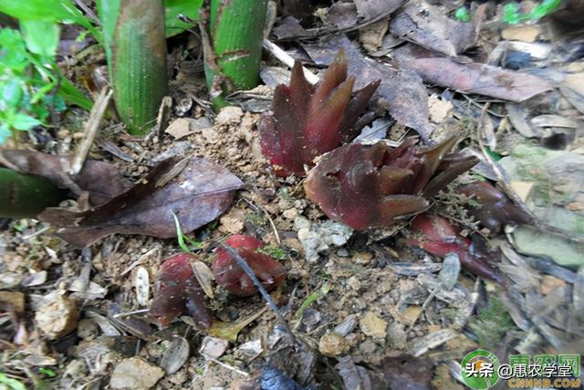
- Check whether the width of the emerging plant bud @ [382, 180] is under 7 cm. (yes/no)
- yes
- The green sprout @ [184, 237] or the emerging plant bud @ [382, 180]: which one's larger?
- the emerging plant bud
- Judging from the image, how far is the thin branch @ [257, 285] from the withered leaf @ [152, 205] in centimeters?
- about 6 cm
